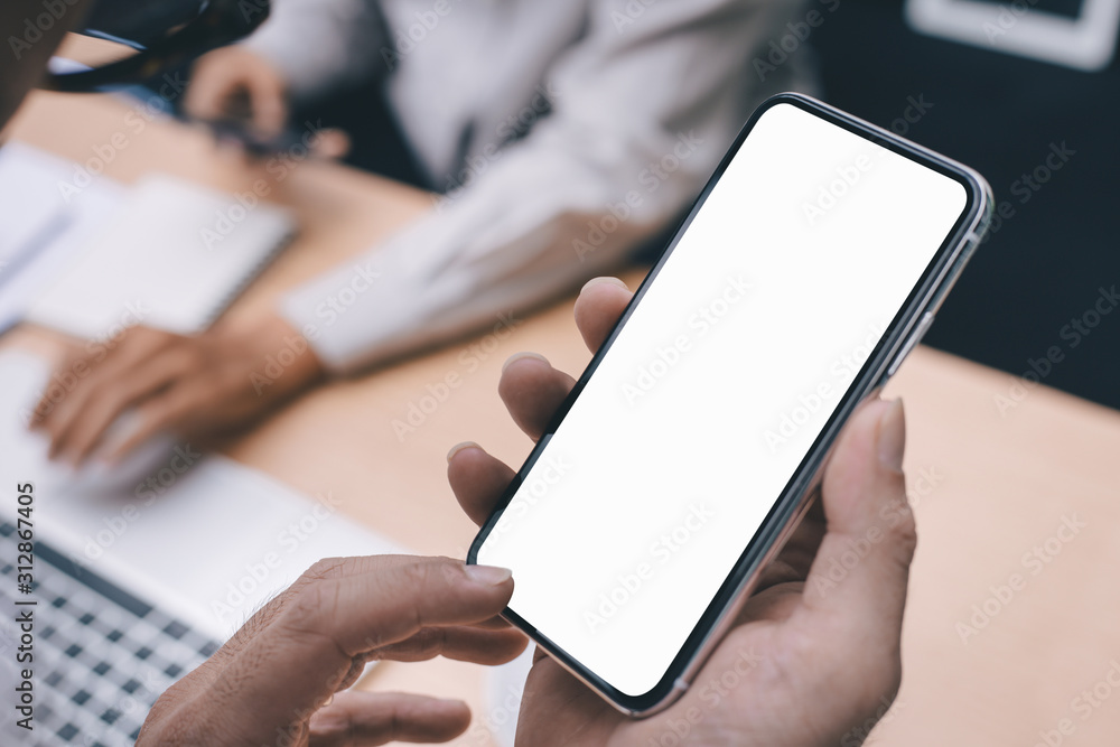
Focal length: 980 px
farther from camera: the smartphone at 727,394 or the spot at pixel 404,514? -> The spot at pixel 404,514.
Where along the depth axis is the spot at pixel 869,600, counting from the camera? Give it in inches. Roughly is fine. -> ~8 inches.
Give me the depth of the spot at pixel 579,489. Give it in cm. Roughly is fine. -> ~22 centimeters.
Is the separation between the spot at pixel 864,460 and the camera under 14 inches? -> Yes.
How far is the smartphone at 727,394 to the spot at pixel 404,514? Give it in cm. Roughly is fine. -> ~11 centimeters.
